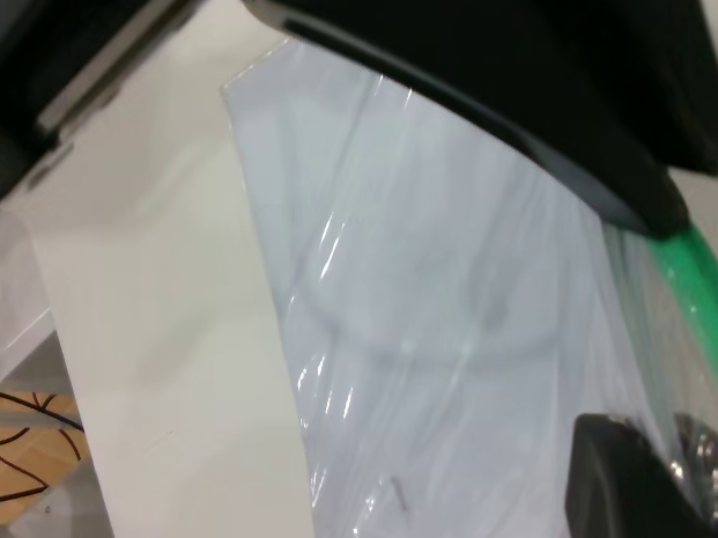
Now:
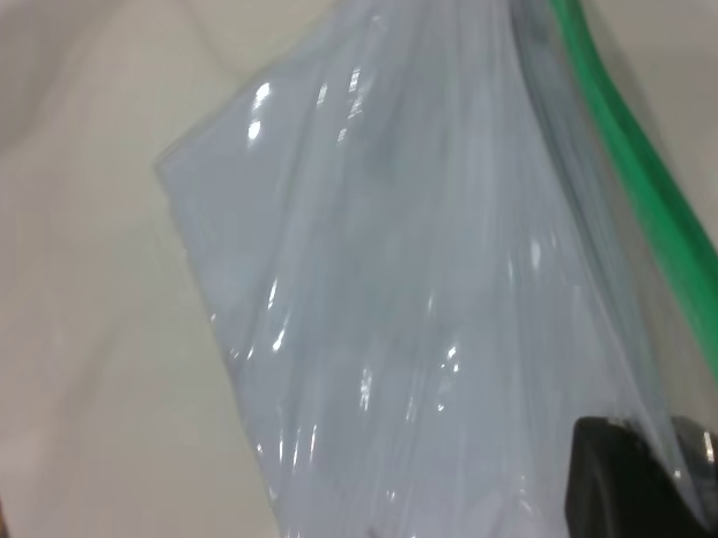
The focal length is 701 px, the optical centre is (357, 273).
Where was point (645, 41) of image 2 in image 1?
out of view
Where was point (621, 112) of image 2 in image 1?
out of view
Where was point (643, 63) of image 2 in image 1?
out of view
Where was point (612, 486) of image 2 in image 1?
on the gripper
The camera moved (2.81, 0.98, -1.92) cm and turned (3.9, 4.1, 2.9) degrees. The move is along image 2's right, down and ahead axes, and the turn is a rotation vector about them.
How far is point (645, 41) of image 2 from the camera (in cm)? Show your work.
Same point in image 1: out of view, so can't triangulate
Depth by eye ≈ 26.8 cm
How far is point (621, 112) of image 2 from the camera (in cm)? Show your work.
Same point in image 1: out of view, so can't triangulate
Depth by eye ≈ 26.9 cm
